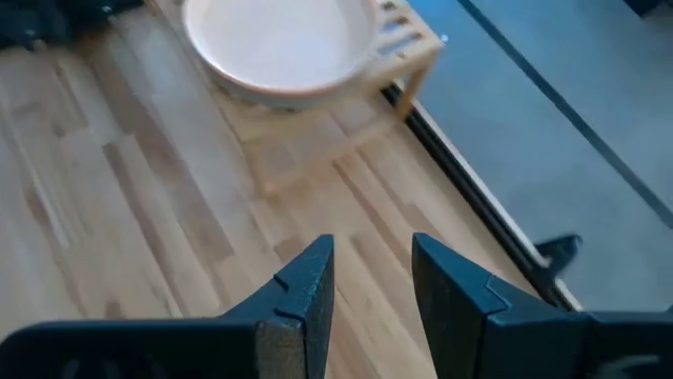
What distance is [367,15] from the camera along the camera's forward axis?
0.348m

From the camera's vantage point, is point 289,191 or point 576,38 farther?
point 576,38

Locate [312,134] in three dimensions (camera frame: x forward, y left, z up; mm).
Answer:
(521, 45, 85)

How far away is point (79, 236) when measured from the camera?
0.428m

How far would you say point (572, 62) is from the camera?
1.816m

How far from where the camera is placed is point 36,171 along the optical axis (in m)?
0.450

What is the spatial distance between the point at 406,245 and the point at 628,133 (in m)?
1.852

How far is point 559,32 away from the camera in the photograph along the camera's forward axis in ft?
6.195

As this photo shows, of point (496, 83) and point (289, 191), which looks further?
point (496, 83)

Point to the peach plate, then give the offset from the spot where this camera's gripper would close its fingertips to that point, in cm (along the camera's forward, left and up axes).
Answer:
(280,44), offset (22.6, 7.2, 16.2)

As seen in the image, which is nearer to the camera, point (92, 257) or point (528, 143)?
point (92, 257)

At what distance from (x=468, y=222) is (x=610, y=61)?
201.5 cm

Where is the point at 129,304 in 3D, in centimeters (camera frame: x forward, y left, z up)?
(40.8, 25.7, -13.9)

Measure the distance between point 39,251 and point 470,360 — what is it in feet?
1.748

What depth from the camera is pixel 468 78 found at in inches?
66.71

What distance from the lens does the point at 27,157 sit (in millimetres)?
456

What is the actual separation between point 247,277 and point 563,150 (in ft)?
5.528

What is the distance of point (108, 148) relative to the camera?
18.64 inches
